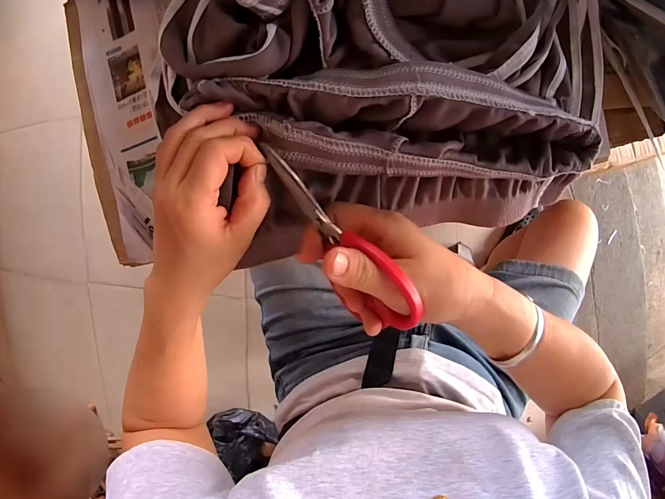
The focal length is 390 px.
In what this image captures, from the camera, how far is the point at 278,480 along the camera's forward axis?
0.222 metres

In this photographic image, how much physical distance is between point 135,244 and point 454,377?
0.364 metres

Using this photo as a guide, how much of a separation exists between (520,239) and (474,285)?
1.596 ft

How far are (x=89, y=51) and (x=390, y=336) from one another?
0.450 metres

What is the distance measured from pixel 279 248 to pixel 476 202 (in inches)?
5.87

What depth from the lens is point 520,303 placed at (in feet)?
0.821

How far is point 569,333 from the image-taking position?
0.263m

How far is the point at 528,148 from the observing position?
24.0 cm

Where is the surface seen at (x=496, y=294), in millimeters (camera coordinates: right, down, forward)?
(111, 31, 242)

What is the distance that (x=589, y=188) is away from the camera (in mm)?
993

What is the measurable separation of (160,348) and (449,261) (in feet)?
0.718

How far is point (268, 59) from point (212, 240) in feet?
0.396

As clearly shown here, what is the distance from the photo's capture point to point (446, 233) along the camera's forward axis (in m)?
1.003

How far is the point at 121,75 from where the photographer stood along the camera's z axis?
0.269 metres

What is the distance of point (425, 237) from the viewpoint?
23.9 cm

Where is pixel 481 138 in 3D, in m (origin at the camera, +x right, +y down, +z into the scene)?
(0.108, -0.075, 0.251)

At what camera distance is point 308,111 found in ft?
0.774

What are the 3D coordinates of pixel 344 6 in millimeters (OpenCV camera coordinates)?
(14, -152, 211)
